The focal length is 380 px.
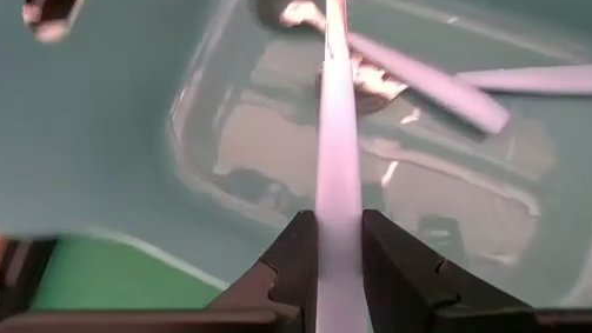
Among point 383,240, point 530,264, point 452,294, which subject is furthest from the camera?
point 530,264

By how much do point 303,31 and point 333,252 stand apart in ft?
0.499

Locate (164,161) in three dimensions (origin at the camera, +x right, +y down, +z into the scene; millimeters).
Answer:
(-74, -3, 215)

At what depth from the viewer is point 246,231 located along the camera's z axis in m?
0.204

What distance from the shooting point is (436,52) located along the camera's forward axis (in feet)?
0.652

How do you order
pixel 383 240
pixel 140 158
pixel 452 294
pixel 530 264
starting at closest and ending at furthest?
pixel 452 294, pixel 383 240, pixel 530 264, pixel 140 158

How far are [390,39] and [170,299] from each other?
0.186 m

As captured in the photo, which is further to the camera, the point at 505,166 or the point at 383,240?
the point at 505,166

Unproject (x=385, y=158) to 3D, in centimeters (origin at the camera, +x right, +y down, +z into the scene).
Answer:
(4.7, -0.4, 19.9)

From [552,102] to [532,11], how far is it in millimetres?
46

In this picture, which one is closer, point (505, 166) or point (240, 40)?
point (505, 166)

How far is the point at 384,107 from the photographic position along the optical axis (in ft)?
0.658

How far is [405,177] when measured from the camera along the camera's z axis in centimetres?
19.7

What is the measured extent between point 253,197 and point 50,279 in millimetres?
134

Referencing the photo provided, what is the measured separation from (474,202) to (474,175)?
0.045 feet

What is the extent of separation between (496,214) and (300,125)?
0.109 meters

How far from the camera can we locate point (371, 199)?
19.9cm

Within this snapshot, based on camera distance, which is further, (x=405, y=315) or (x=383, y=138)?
(x=383, y=138)

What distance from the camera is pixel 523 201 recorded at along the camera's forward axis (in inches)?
7.33

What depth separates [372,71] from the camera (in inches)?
7.84

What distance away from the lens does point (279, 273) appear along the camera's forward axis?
6.8 centimetres

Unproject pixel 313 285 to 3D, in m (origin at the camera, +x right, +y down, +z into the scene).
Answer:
(0.004, 0.024, 0.078)

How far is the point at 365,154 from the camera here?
0.201 m
